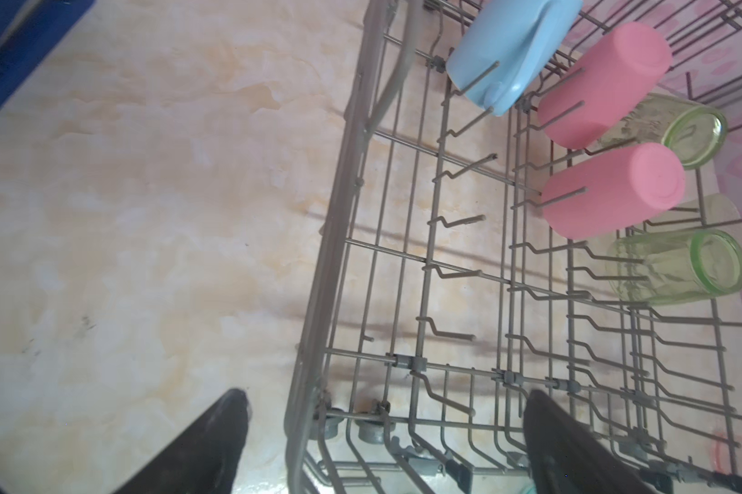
- from the fingertips, is the dish rack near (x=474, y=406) under 11 centimetres away
[A] Yes
[B] No
- [B]
- how much left or right till im lined up with the blue stapler
[A] left by 25.6 centimetres
[B] right by 25.6 centimetres
- [A]
- How far in front of the tool tip does the blue stapler sit along the gripper's pointing direction, ignoring sideways offset?
[A] 44.5 centimetres
[B] 9.8 centimetres
[C] 20.8 centimetres
- [C]
